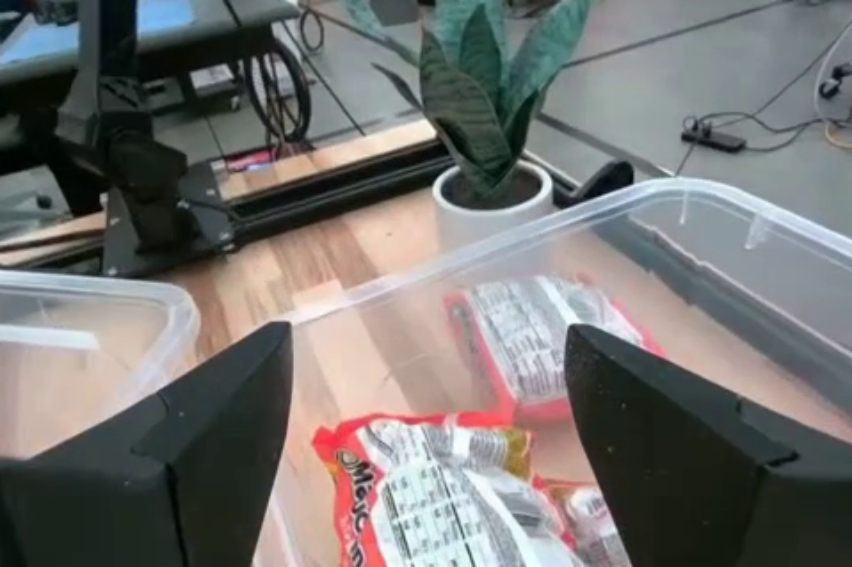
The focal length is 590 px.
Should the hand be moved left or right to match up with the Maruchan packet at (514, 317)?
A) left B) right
B
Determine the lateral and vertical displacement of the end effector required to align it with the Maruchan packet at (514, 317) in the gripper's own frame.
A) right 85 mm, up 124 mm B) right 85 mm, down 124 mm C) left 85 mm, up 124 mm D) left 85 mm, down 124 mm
B
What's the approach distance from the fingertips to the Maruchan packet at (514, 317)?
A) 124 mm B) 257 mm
B
